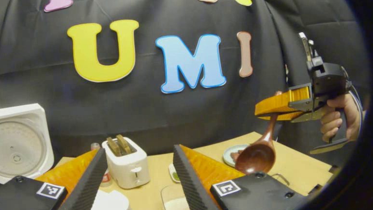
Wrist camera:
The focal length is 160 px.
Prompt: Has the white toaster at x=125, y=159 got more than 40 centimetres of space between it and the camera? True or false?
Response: true

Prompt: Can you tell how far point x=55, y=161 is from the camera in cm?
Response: 62 centimetres

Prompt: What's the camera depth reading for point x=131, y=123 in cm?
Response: 75 centimetres

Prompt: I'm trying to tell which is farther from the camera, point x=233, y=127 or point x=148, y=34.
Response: point x=233, y=127

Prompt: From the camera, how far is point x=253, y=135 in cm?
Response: 97 centimetres

